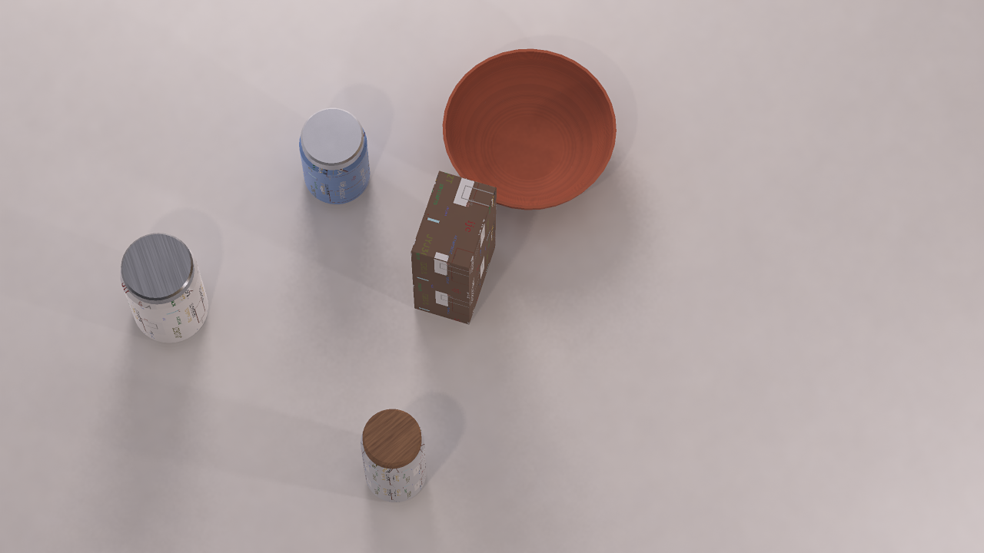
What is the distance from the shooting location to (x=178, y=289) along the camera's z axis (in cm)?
245.2

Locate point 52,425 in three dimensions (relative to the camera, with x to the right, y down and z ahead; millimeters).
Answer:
(-435, 148, 2536)

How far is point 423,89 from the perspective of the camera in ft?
8.74

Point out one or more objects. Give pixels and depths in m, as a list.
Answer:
- bowl [530,127]: 2.645 m

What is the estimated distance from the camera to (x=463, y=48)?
2.68 meters

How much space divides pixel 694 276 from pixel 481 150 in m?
0.26

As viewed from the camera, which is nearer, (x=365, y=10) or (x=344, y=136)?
(x=344, y=136)

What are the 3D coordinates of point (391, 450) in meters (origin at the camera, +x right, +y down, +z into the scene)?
(-0.094, 0.163, 2.394)

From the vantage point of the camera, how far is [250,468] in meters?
2.52

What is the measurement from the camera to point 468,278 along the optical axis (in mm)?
2447

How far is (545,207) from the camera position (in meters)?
2.56

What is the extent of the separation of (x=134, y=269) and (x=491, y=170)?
0.40 metres

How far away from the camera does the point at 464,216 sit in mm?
2440

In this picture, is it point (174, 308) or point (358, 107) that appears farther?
point (358, 107)

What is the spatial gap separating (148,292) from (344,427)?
0.795ft

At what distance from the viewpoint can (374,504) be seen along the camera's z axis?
2.51 m

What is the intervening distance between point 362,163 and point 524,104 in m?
0.20
